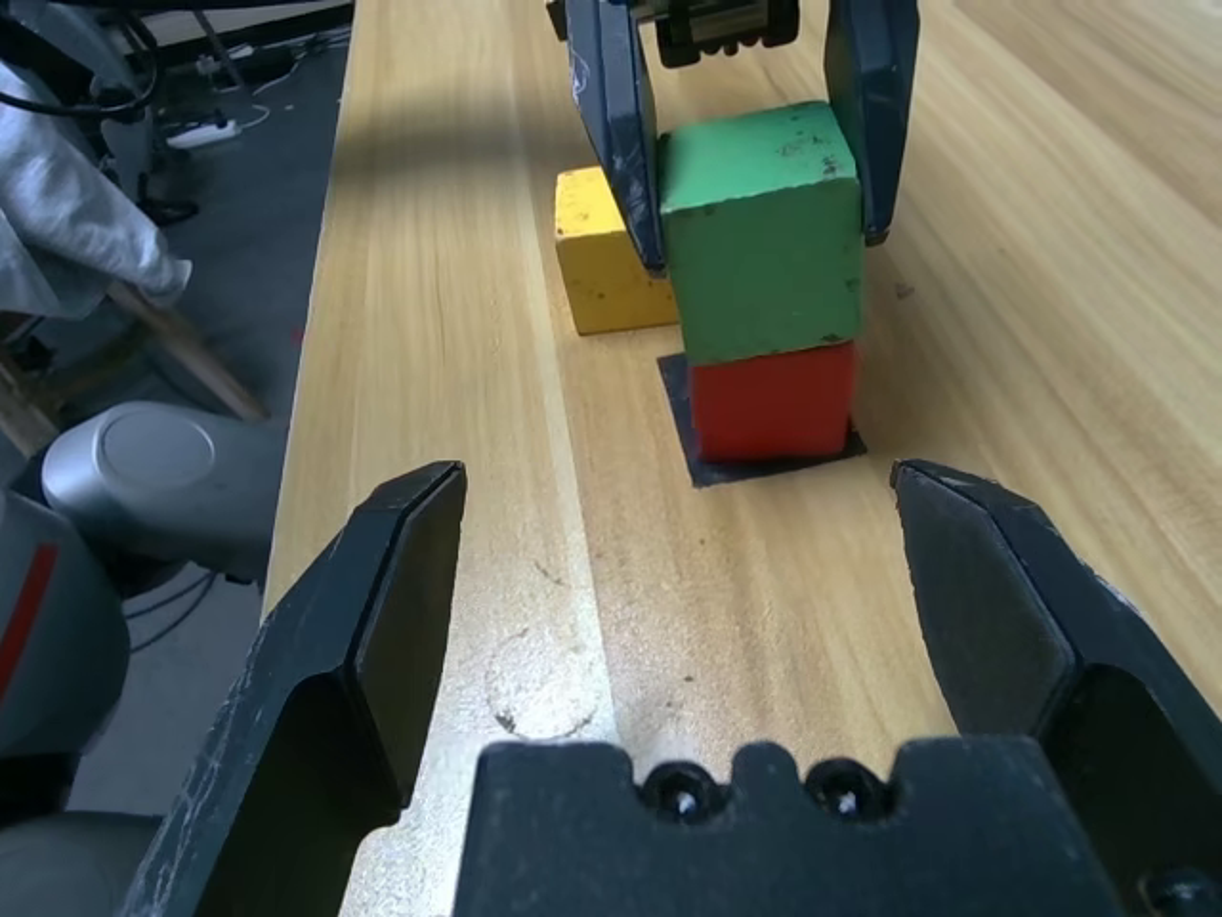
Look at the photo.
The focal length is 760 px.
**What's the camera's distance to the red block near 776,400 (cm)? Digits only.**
19.3

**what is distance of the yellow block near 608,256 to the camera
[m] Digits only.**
0.232

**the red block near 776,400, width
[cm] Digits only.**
4.1

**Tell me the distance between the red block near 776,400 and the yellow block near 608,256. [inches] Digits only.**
2.9

